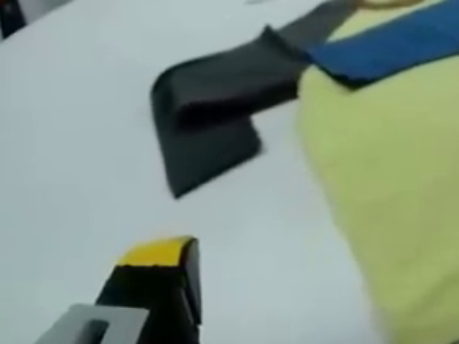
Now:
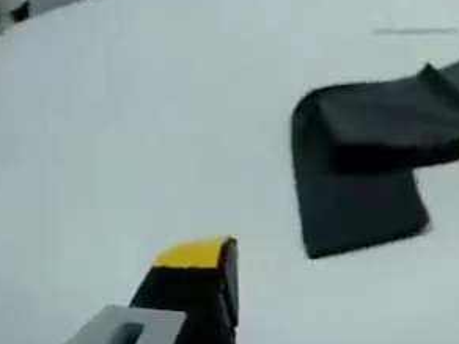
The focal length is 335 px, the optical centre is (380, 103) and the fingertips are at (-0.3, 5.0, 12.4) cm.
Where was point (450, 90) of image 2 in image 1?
[282, 45]
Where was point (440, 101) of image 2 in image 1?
[275, 55]
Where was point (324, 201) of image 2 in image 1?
[180, 154]
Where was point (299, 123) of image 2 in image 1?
[158, 98]
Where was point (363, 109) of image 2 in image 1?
[199, 76]
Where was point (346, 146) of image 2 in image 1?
[183, 110]
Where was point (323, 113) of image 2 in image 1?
[171, 87]
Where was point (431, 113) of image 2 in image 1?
[261, 68]
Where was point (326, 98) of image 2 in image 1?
[175, 74]
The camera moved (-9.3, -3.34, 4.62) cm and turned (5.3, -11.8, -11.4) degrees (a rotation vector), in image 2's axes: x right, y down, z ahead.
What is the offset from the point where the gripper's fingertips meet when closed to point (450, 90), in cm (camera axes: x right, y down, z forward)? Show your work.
In image 1: (282, 45)
Lens distortion: small
With the camera's turn undone = (282, 45) rotated by (-5.3, 11.8, 11.4) degrees = (364, 67)
Shift in x = 364 - 450 = -86 px
Pixels from centre = 364 - 380 = -16 px
Depth = (focal length · move right - pixels from centre · move ahead) / shift = (335 · (-9.3) - (-16) · 4.62) / (-86) = (-3115.5 - (-73.92)) / (-86) = -3041.58 / (-86) = 35.4 cm
Right of the camera = (x - centre x) · depth / focal length = (450 - 380) · 35.4 / 335 = 7.4 cm
Down from the camera = (y - centre y) · depth / focal length = (90 - 103) · 35.4 / 335 = -1.4 cm
Offset = (right, down, depth) - fingertips = (7.4, -1.4, 35.4) - (-0.3, 5.0, 12.4) = (7.7, -6.4, 23.0) cm
Between the fingers? no
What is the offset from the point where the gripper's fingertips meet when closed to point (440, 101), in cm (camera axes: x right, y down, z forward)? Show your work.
In image 1: (275, 55)
Lens distortion: small
With the camera's turn undone = (275, 55) rotated by (-5.3, 11.8, 11.4) degrees = (355, 75)
Shift in x = 355 - 440 = -85 px
Pixels from centre = 355 - 380 = -25 px
Depth = (focal length · move right - pixels from centre · move ahead) / shift = (335 · (-9.3) - (-25) · 4.62) / (-85) = (-3115.5 - (-115.5)) / (-85) = -3000 / (-85) = 35.3 cm
Right of the camera = (x - centre x) · depth / focal length = (440 - 380) · 35.3 / 335 = 6.3 cm
Down from the camera = (y - centre y) · depth / focal length = (101 - 103) · 35.3 / 335 = -0.2 cm
Offset = (right, down, depth) - fingertips = (6.3, -0.2, 35.3) - (-0.3, 5.0, 12.4) = (6.6, -5.2, 22.9) cm
Between the fingers? no
